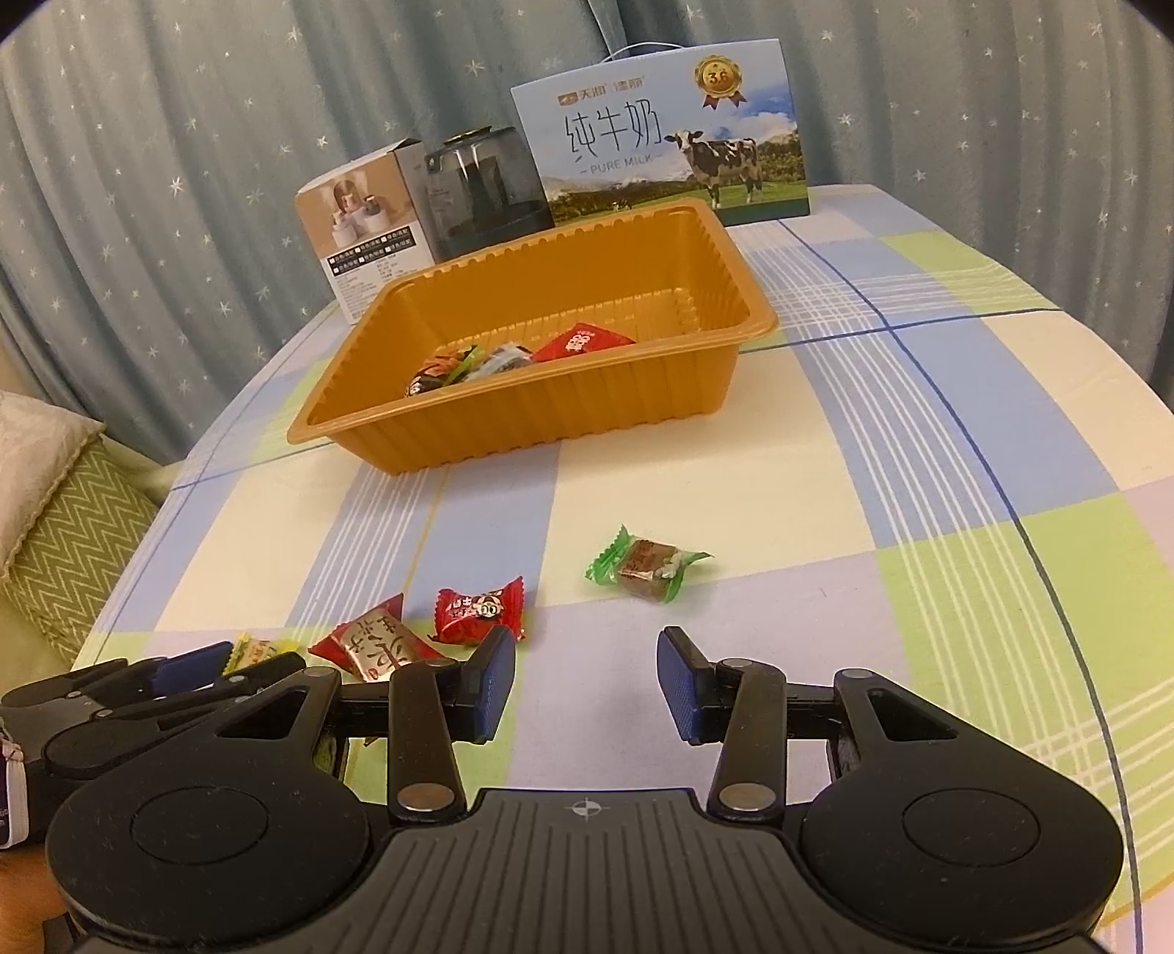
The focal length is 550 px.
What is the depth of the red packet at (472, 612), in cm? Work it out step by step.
True span ≈ 3.6 cm
Endpoints: (435, 615), (522, 608)
Span in the image = √((522 - 435)² + (615 - 608)²) = 87 px
Depth = focal length × true span / span in the image = 550 × 3.6 / 87 = 22.8 cm
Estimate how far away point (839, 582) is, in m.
0.198
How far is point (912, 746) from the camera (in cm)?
6.0
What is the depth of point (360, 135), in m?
0.618
